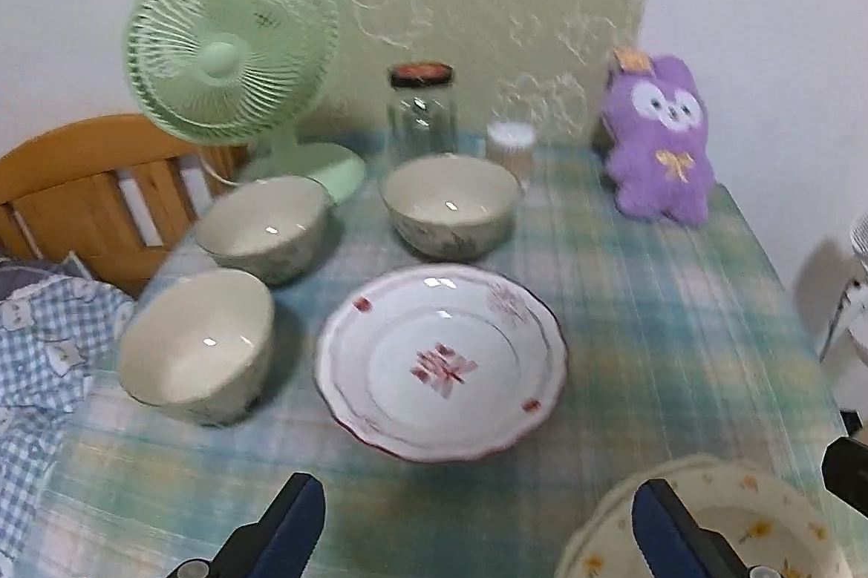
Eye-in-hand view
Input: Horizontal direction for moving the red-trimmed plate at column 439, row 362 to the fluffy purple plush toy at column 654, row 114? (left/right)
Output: right
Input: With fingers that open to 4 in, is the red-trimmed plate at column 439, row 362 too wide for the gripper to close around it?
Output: yes
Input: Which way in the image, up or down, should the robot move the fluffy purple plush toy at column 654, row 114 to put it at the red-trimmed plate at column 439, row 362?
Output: down
